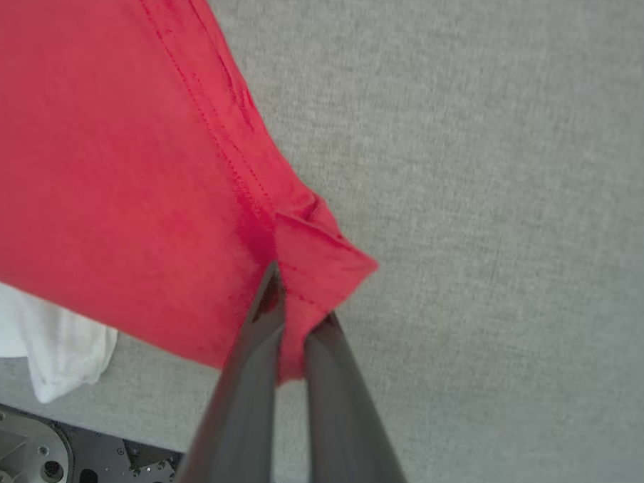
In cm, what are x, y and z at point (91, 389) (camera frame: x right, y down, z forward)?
(-10.5, 6.8, 14.8)

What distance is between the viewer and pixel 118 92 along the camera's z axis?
0.125 metres

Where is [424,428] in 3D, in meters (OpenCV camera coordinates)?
(0.044, 0.082, 0.160)

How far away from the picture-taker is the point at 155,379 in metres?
0.149

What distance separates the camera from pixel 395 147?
14.3 centimetres

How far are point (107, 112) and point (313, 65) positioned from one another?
3.26 inches

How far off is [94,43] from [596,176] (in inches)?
8.09

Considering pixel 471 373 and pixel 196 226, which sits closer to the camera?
pixel 196 226

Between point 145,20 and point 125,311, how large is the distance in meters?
0.116

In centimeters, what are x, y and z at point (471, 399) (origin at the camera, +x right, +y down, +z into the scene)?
(6.4, 6.8, 16.0)

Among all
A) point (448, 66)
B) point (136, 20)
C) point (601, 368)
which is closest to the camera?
point (136, 20)

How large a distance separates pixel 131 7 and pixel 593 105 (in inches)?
7.31

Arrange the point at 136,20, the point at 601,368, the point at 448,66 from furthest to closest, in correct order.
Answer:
the point at 601,368 > the point at 448,66 > the point at 136,20

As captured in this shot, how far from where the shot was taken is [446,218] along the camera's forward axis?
0.486 feet

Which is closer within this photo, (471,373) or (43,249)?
(43,249)

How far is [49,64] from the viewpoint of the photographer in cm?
12.0

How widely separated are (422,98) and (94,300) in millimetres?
156

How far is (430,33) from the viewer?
0.459 feet

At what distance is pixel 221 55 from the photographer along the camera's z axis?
128mm

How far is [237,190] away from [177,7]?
7.3 cm

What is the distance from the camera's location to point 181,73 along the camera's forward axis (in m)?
0.126

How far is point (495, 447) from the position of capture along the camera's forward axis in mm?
164
